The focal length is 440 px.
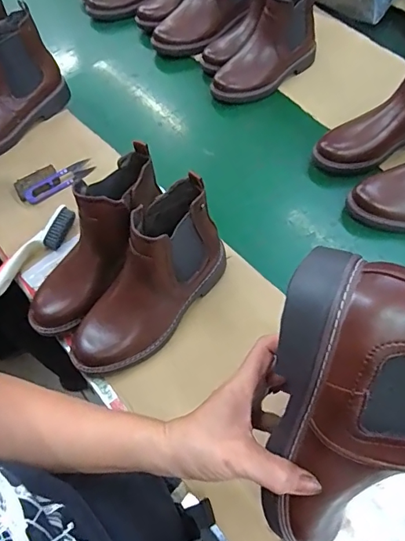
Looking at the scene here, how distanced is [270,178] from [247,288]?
25.2 centimetres

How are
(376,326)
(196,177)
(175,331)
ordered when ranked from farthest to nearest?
(175,331) → (196,177) → (376,326)

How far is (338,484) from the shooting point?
323mm

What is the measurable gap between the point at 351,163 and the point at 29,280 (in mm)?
529

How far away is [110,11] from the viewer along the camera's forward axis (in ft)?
3.266

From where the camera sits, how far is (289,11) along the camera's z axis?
2.527 ft

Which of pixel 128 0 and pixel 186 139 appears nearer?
pixel 186 139

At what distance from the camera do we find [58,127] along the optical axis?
78.7 cm

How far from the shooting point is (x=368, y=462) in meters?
0.304

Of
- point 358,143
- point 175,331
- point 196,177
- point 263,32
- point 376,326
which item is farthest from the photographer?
point 263,32

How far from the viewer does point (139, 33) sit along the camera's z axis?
38.41 inches

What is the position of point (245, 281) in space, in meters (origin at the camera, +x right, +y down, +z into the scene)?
(0.059, 0.014, 0.600)

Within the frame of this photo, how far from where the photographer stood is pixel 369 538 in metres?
0.449

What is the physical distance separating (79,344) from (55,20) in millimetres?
1125

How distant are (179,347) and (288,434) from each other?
265 mm

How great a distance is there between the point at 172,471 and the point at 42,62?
67.2 centimetres

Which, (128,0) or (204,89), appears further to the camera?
(128,0)

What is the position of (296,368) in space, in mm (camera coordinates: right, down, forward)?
(63, 65, 294)

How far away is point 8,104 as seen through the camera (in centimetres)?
73.0

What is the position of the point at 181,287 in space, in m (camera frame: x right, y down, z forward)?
(-0.026, 0.020, 0.531)

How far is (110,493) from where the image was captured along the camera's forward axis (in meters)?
0.371

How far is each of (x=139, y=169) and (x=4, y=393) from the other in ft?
0.981

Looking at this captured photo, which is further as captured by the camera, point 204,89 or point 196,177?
point 204,89
